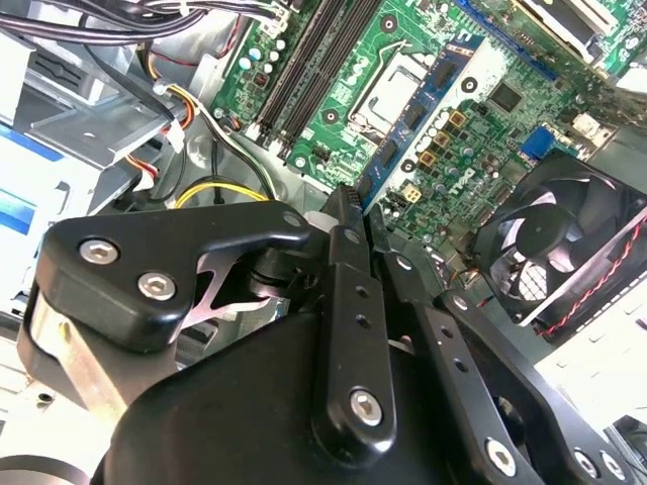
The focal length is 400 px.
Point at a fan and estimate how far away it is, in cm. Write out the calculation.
Position in the image: (562, 212)
Endpoints: (491, 285), (601, 175)
Span in pixels = sqrt((601 - 491)**2 + (285 - 175)**2) = 156 px
True span ~ 9.0 cm
Distance = focal length * true span / span in pixels = 400 * 9.0 / 156 = 23.1 cm
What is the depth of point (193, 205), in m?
0.350
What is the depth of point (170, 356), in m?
0.075
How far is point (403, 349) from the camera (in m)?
0.095
